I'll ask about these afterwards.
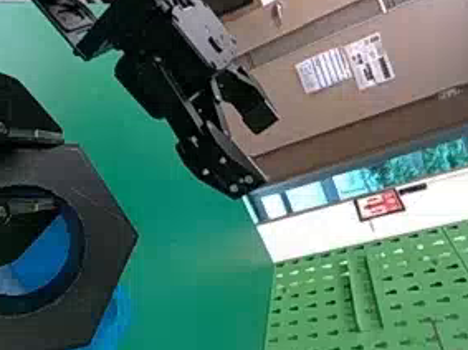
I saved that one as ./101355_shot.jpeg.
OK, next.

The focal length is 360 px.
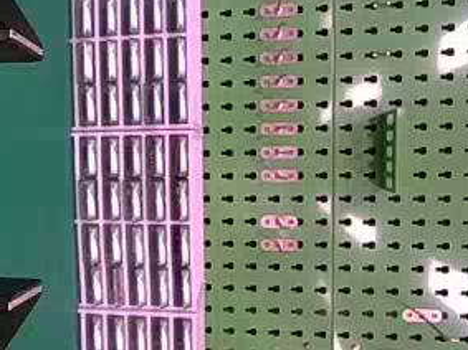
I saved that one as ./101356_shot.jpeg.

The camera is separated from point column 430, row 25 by 74 centimeters.
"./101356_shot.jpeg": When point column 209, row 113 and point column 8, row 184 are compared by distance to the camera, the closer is point column 8, row 184.
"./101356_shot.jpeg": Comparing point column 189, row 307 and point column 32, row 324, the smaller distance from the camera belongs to point column 32, row 324.
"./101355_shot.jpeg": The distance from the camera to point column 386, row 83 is 225 centimeters.
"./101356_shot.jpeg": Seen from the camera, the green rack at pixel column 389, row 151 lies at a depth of 72 centimeters.
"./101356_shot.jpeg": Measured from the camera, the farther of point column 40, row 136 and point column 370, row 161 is point column 370, row 161.
